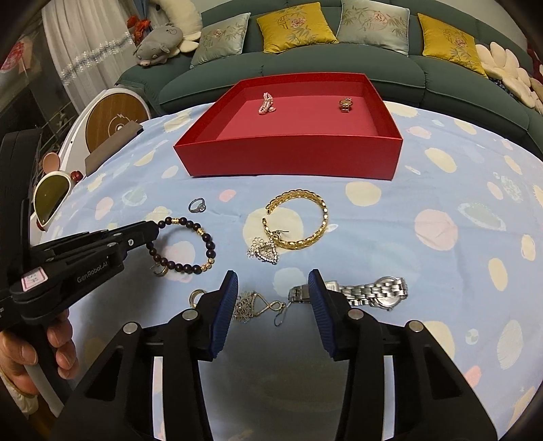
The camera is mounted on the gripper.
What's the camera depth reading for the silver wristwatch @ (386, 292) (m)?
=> 0.122
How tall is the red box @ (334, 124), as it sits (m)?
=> 0.050
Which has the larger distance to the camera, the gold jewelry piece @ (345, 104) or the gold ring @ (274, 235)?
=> gold jewelry piece
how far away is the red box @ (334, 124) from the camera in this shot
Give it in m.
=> 0.264
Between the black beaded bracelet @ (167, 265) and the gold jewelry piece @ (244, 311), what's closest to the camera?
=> gold jewelry piece
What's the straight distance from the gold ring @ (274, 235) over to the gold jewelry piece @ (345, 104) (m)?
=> 0.246
